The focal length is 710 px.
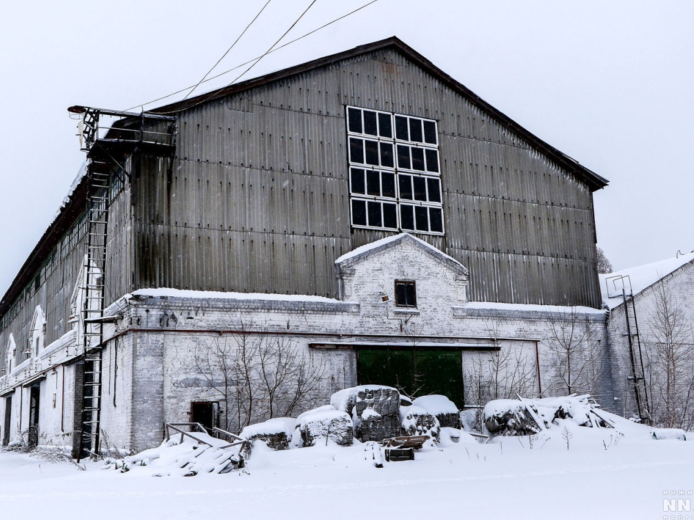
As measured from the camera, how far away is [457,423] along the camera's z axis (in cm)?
1684

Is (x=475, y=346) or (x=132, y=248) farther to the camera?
(x=475, y=346)

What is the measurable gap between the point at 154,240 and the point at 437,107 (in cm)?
969

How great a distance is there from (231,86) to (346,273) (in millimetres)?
5714

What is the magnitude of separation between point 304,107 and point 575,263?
982 cm

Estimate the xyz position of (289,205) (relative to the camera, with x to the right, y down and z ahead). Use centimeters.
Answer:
(-151, -143, 1852)

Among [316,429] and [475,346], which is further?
[475,346]

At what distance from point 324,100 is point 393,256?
4758 mm

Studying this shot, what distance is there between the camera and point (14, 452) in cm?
2786

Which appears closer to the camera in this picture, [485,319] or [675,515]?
[675,515]

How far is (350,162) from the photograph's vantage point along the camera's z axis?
19631 mm

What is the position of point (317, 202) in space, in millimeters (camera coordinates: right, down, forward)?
(-796, -1552, 18902)

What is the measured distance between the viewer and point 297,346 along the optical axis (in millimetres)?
17725

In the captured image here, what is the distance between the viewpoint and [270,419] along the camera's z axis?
55.0 ft

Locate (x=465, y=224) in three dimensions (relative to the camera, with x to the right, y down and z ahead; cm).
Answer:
(348, -105, 2087)

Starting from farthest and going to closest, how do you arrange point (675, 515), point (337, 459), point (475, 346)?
point (475, 346), point (337, 459), point (675, 515)

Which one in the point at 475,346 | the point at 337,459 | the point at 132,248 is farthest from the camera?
the point at 475,346

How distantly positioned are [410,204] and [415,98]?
3.38 metres

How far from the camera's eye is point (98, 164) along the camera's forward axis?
1820 centimetres

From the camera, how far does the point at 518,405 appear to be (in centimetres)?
1699

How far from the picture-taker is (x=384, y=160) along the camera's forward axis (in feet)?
66.3

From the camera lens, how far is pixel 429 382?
19.0m

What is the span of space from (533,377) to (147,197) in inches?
468
